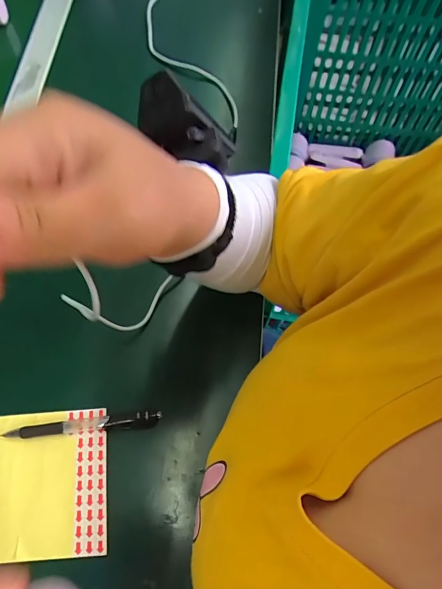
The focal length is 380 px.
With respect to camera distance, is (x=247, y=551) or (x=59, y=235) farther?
(x=247, y=551)

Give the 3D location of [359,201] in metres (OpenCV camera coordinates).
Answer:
(0.078, -0.049, 0.244)

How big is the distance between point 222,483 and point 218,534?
0.033 metres

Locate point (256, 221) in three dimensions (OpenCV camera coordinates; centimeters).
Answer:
(2.1, -4.4, 27.6)

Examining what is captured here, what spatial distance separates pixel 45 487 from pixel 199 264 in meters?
0.232

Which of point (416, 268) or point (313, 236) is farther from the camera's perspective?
point (313, 236)

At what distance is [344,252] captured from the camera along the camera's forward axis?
0.247 metres

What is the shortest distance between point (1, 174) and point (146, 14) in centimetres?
63.9

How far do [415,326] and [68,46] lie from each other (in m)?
0.628

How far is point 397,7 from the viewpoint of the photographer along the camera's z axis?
2.085 ft

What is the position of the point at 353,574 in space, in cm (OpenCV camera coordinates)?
(6.1, 13.1, 16.3)

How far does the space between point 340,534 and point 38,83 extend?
61.8cm

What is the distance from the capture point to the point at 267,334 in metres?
0.576

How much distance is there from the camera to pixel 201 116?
0.224m

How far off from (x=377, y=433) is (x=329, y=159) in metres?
0.732

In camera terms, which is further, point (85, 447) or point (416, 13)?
point (416, 13)

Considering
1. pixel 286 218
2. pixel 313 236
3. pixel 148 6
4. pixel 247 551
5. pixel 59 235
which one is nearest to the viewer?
pixel 59 235

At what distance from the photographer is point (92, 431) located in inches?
12.45

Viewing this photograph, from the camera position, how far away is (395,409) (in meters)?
0.195

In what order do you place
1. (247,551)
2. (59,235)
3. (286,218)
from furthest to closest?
(286,218) > (247,551) > (59,235)

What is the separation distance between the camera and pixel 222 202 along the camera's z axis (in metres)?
0.220

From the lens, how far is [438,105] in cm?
76.6

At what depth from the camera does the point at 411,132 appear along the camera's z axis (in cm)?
81.8
